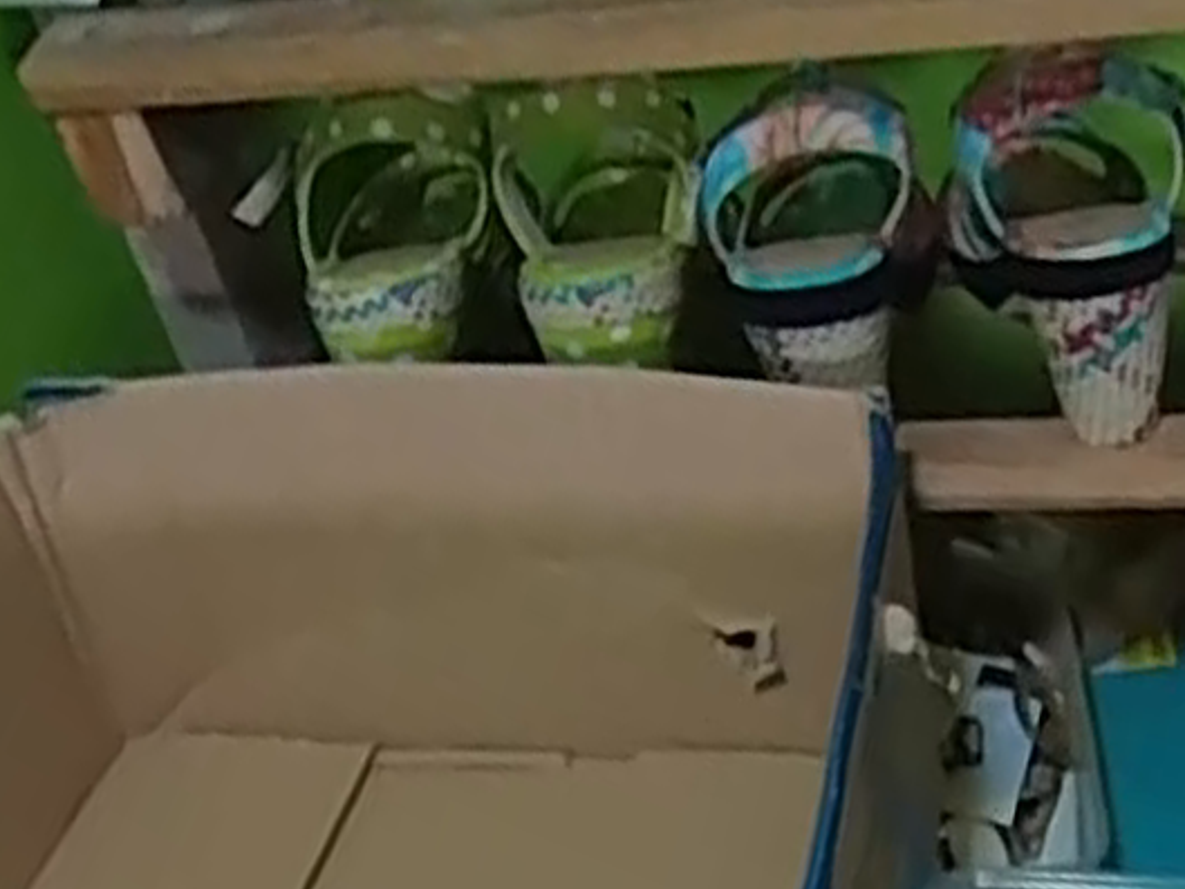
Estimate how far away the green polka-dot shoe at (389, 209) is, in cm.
76.4
